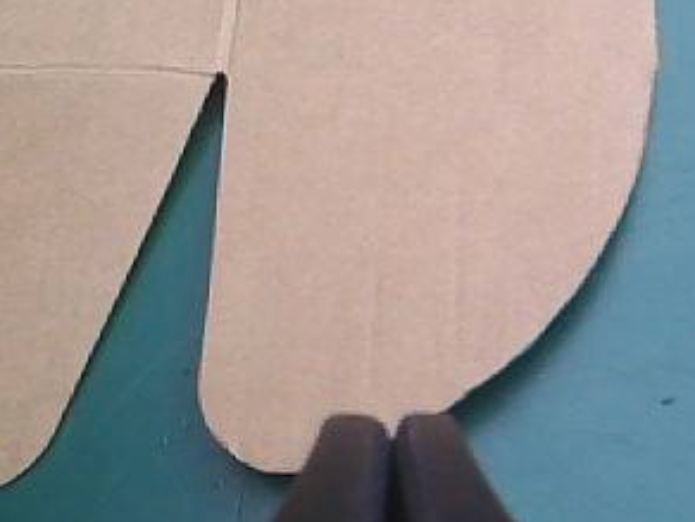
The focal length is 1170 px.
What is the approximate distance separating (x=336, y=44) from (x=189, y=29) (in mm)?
35

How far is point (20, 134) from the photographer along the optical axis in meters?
0.268

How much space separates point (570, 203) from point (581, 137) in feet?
0.051

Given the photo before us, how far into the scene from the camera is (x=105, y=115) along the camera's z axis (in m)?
0.266

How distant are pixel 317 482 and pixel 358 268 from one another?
0.472ft

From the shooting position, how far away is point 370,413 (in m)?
0.233

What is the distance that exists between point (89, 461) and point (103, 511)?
11mm

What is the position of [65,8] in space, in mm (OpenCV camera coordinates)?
(-67, -60, 278)

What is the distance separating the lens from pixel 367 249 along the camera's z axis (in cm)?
24.6

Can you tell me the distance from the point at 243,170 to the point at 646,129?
0.285 ft

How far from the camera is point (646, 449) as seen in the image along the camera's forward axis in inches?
8.80

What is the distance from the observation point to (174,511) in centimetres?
23.3

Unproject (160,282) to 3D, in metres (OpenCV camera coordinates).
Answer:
(-0.039, 0.004, 0.250)

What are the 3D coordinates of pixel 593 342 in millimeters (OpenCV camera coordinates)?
(49, 16, 232)

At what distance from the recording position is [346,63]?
10.33 inches

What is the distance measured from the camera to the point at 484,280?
0.240 metres

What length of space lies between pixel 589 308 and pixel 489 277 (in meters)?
0.021

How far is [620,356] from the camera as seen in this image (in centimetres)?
23.0
